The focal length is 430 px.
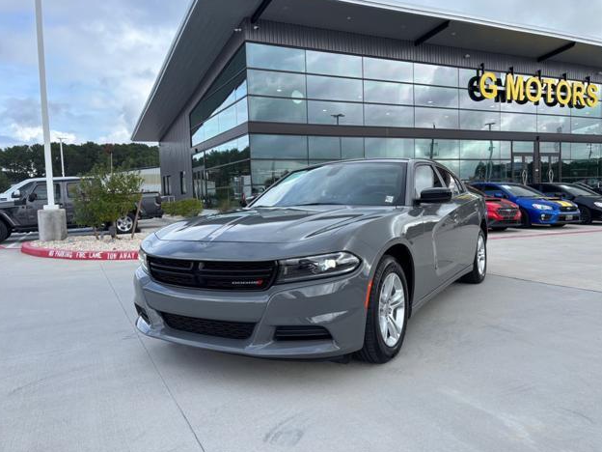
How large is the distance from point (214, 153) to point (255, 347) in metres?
21.9

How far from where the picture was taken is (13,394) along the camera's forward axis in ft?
8.64

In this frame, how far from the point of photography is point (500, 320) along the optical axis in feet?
12.7

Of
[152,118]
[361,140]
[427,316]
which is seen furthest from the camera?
[152,118]

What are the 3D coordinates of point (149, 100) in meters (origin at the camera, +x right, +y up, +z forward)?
(-11.06, 9.10, 31.03)

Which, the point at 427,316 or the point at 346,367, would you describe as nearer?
the point at 346,367

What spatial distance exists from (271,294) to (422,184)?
218cm

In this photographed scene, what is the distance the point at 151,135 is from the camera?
47.4 metres

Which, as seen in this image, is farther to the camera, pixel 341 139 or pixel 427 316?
pixel 341 139

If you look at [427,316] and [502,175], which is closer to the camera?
[427,316]

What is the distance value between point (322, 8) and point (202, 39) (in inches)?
228

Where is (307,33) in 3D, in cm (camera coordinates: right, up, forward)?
(27, 817, 1810)

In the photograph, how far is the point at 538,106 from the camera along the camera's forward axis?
25016mm

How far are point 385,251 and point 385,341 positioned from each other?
1.95ft

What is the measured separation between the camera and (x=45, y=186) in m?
11.9

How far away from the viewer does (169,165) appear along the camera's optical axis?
41445mm

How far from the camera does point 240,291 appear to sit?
2.50 meters

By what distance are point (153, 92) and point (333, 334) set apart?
29.7 metres

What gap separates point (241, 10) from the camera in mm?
16084

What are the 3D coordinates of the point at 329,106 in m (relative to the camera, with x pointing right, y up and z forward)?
(1.25, 5.25, 18.81)

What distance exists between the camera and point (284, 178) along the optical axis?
4736mm

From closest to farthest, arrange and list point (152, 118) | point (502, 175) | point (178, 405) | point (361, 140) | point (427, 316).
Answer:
point (178, 405) < point (427, 316) < point (361, 140) < point (502, 175) < point (152, 118)

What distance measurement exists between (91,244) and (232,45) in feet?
41.7
